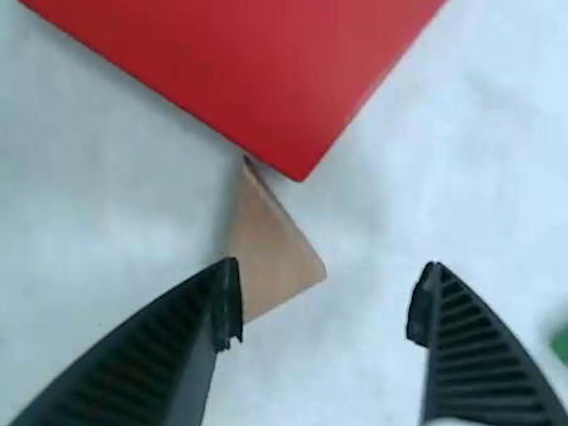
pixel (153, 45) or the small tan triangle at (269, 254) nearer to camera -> Pixel (153, 45)
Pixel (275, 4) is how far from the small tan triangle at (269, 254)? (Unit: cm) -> 5.6 cm
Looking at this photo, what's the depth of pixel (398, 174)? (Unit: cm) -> 13.5 cm
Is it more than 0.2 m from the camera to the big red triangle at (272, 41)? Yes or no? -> No
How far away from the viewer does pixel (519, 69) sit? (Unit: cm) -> 12.5 cm
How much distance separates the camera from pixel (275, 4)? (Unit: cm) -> 11.4 cm
